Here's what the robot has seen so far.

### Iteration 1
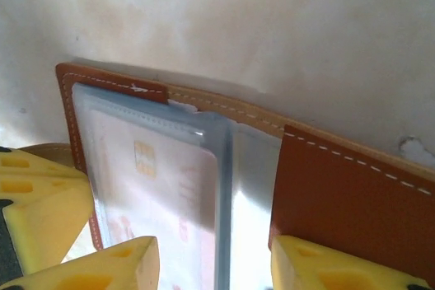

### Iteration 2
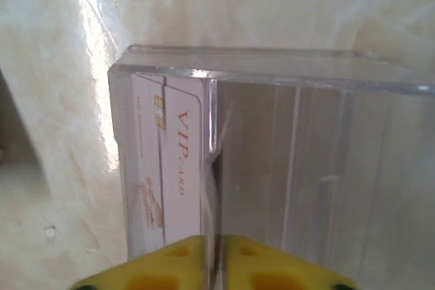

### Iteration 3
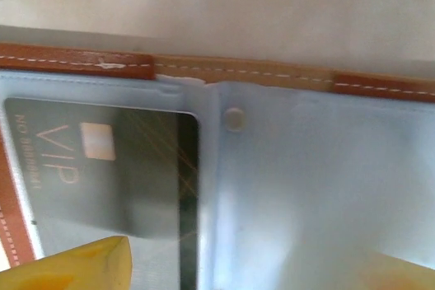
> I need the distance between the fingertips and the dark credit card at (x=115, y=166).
Estimated at 3.7 cm.
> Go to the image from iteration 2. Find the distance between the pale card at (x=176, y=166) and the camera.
The depth is 13.8 cm.
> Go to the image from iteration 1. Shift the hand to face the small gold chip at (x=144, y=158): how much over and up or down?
Needs 2.4 cm left and 1.5 cm up to point at the small gold chip at (x=144, y=158).
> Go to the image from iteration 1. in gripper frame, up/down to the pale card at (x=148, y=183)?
Roughly 0.6 cm up.
